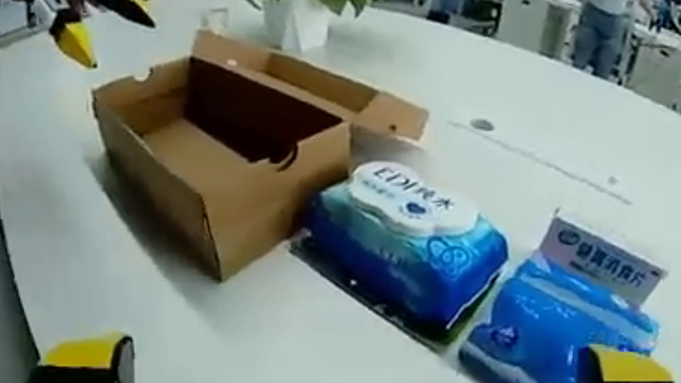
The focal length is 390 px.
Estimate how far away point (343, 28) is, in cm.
99.4
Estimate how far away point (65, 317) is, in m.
0.233
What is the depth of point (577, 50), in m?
2.429
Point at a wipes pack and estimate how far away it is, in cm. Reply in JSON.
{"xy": [407, 243], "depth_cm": 26.1}
